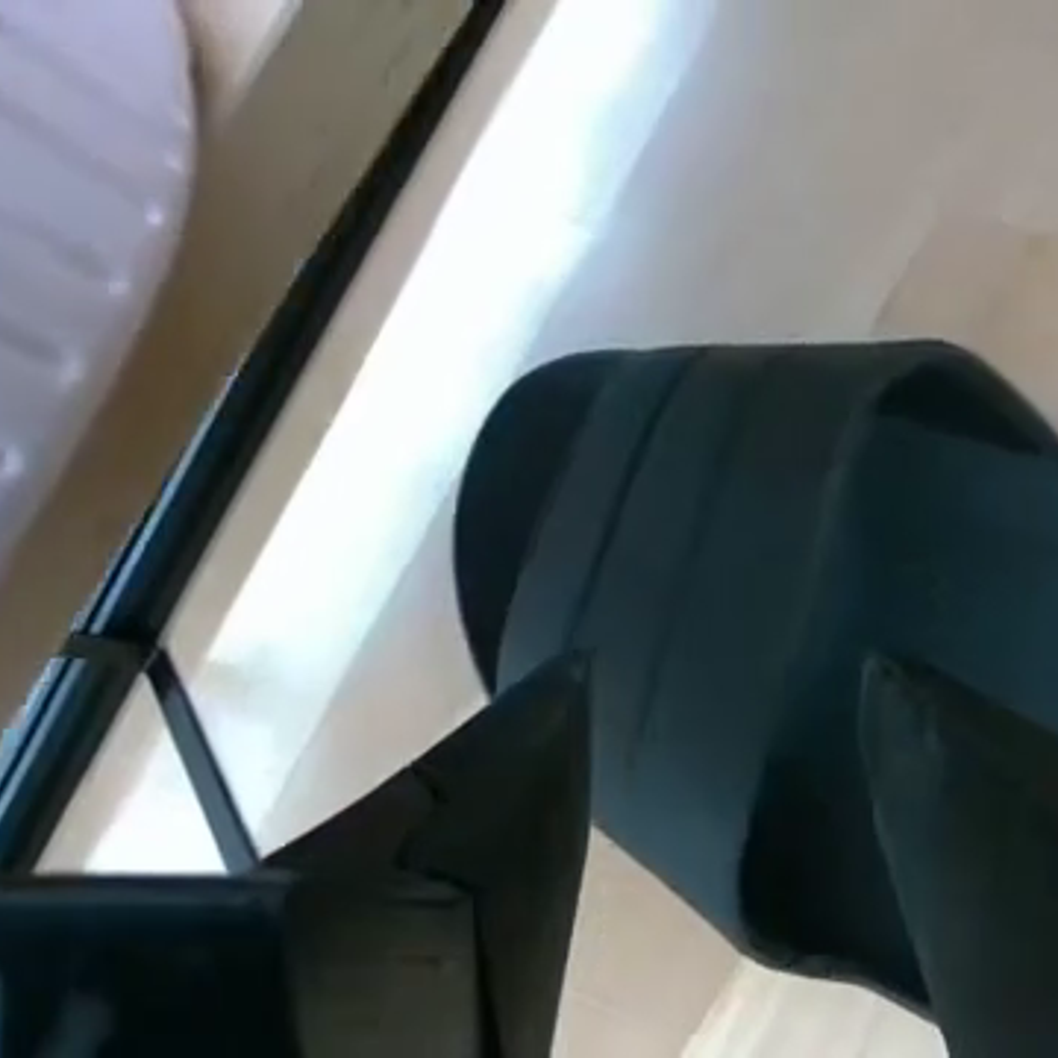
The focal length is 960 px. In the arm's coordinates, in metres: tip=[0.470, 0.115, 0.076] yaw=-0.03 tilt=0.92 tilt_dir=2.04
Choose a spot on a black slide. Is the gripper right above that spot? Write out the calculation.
Black slide: at (930, 606)
Spot straight below the gripper: (795, 742)
Error right in the image: about 0.012 m
Error up in the image: about 0.026 m
Image right, in the arm's axes = (cos(yaw), sin(yaw)) = (cos(-0.03), sin(-0.03)) = (1.000, -0.030)
Image up, in the arm's axes = (-sin(yaw), cos(yaw)) = (0.030, 1.000)
Move = error right * image right + error up * image up = 0.012 * (1.000, -0.030) + 0.026 * (0.030, 1.000) = (0.013, 0.026) m
New position = tip + move = (0.470, 0.115) + (0.013, 0.026) = (0.483, 0.141) m
Length of the move = sqrt(0.013^2 + 0.026^2) = 0.029 m
Lined up (within 0.02 m)? 0.029 >= 0.02, so no
